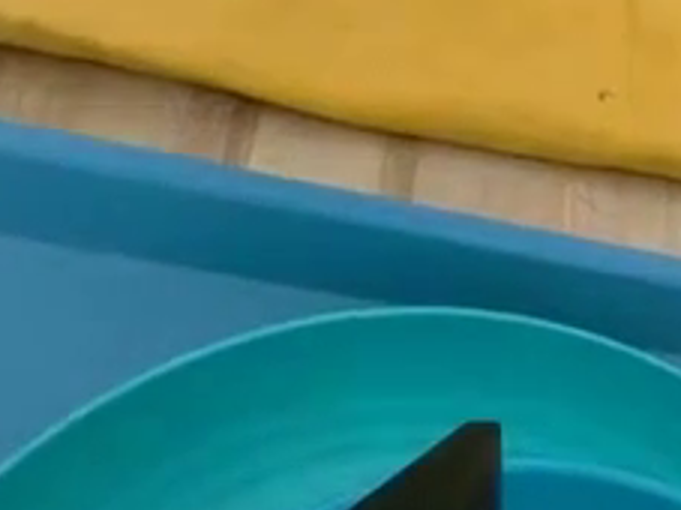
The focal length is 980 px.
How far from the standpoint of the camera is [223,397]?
0.754ft

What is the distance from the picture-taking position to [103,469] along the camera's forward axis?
221mm

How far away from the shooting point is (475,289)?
0.268m

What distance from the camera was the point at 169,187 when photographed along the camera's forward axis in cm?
26.1

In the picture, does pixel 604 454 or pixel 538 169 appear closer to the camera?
pixel 604 454

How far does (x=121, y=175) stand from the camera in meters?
0.261

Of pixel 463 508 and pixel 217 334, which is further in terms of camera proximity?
pixel 217 334

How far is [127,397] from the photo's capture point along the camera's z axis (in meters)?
0.220

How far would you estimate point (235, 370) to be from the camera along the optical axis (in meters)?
0.229

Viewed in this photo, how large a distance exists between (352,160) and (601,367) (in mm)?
104

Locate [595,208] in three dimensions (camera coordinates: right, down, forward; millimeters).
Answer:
(81, -15, 300)

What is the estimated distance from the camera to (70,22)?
0.974ft

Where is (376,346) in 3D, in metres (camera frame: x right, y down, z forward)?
(0.009, 0.022, 0.237)

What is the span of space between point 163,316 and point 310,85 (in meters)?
0.083

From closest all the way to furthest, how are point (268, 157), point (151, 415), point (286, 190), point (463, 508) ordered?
point (463, 508) < point (151, 415) < point (286, 190) < point (268, 157)

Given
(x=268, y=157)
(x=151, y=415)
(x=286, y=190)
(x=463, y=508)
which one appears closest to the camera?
(x=463, y=508)

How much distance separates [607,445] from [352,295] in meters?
0.081

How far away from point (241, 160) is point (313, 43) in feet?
0.147

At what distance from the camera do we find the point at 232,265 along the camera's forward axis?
27.2 centimetres

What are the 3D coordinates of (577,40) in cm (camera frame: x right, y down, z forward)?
(7.9, -7.2, 31.9)

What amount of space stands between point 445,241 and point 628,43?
0.113 meters

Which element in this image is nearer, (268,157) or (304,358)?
(304,358)

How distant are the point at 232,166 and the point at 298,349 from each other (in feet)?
0.261
